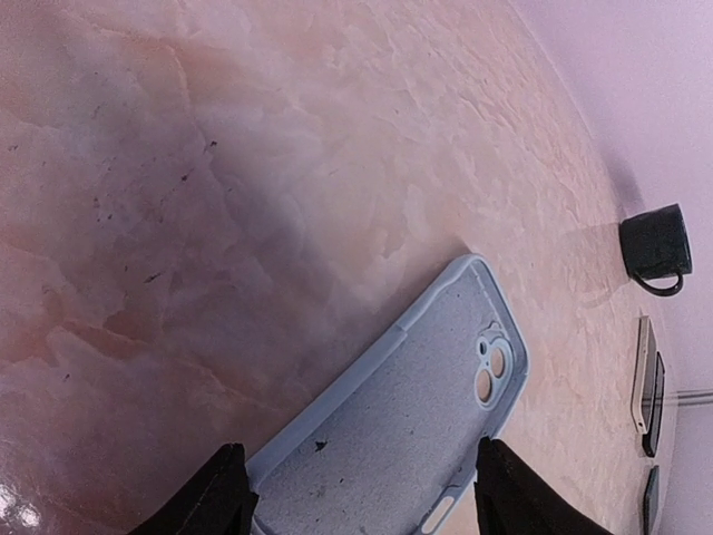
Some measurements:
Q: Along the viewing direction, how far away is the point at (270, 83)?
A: 5.3 in
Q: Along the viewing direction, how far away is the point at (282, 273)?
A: 4.9 in
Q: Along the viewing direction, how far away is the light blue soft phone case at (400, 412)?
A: 5.6 in
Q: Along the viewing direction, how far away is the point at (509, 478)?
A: 2.8 in
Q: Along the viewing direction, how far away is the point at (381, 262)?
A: 6.0 in
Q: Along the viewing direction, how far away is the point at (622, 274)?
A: 15.6 in
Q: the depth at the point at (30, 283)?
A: 3.0 in
